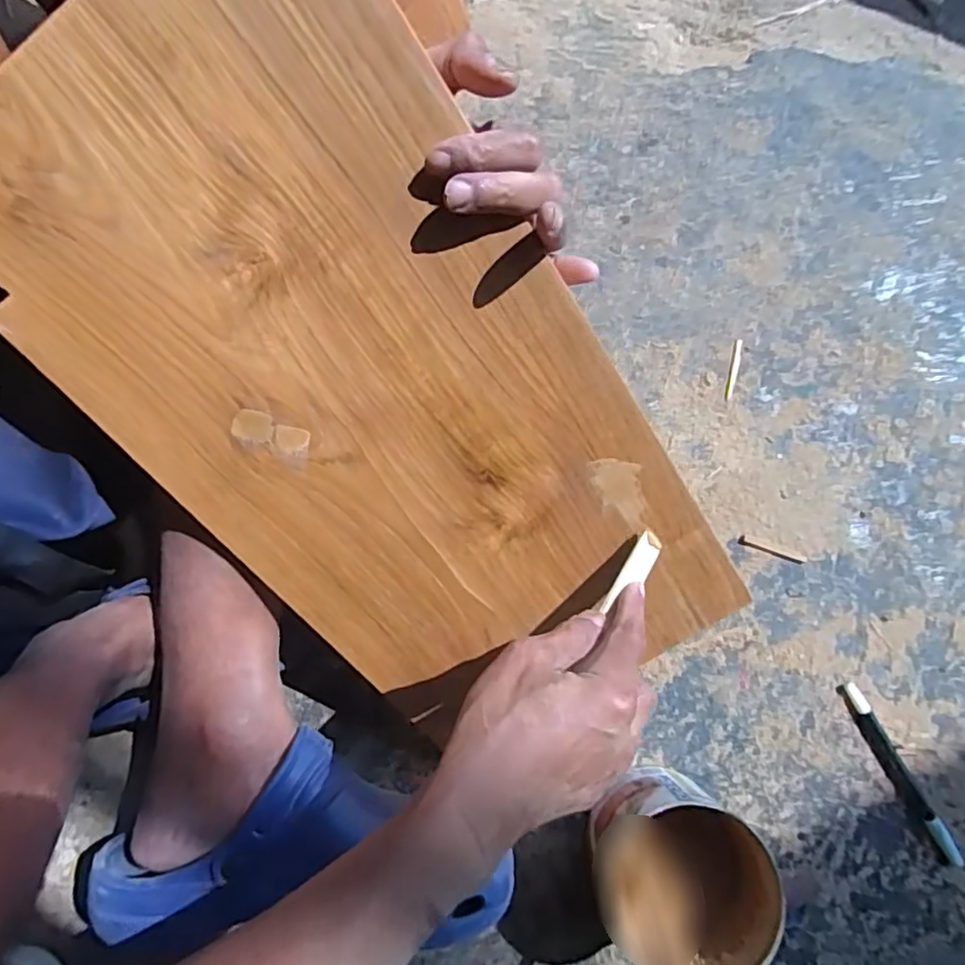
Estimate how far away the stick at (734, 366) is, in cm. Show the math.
Opposite edges: (740, 339), (727, 401)
Physical size ≈ 5.8 cm
Apparent size = √((740 - 727)² + (401 - 339)²) = 63 px
Focal length ≈ 620 px
Depth = focal length · physical size / apparent size = 620 · 5.8 / 63 = 57.1 cm
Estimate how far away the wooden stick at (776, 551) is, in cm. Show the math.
Opposite edges: (738, 538), (806, 562)
Physical size ≈ 6.2 cm
Apparent size = √((806 - 738)² + (562 - 538)²) = 72 px
Depth = focal length · physical size / apparent size = 620 · 6.2 / 72 = 53.4 cm
